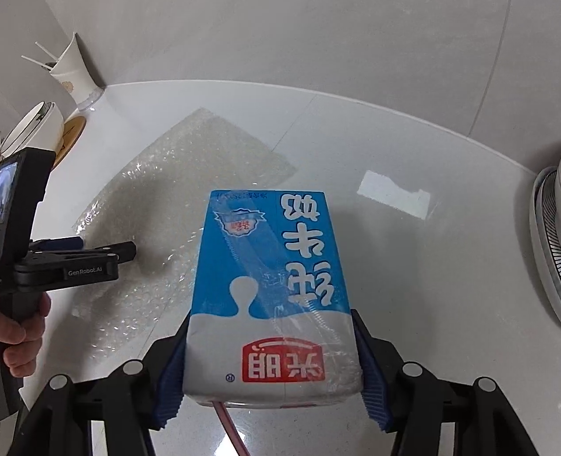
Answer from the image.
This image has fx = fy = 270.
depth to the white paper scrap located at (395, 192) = 23 centimeters
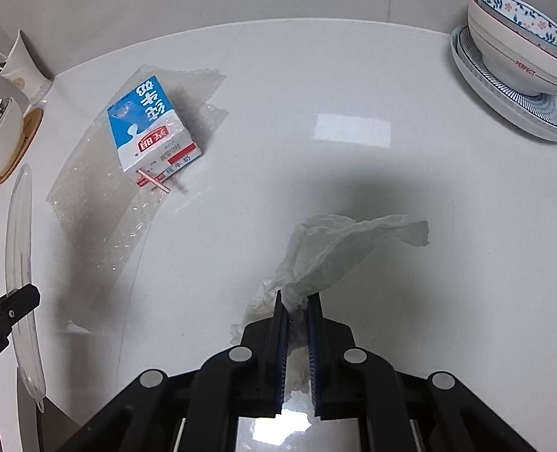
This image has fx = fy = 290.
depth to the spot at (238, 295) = 20 centimeters
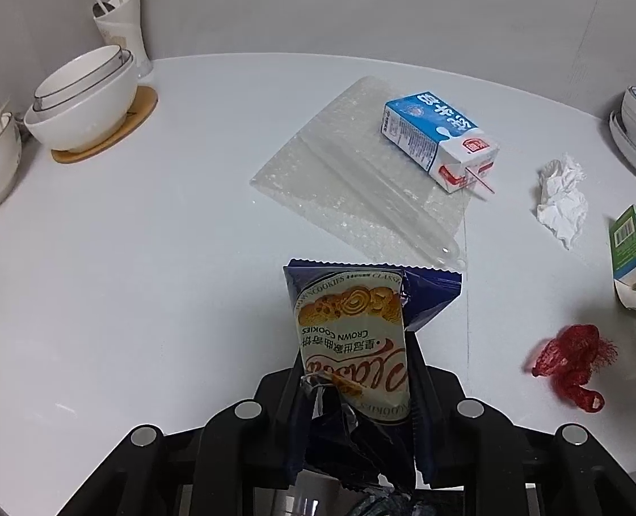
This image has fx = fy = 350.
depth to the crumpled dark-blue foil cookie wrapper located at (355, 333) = 10 centimeters
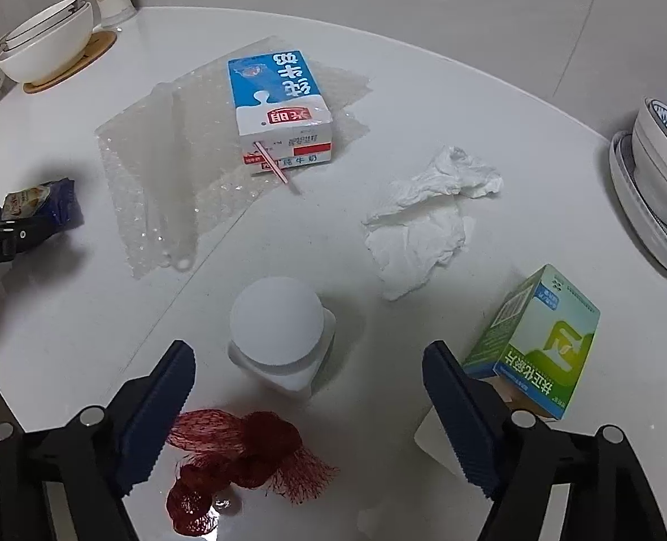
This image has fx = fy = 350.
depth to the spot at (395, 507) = 15 centimeters
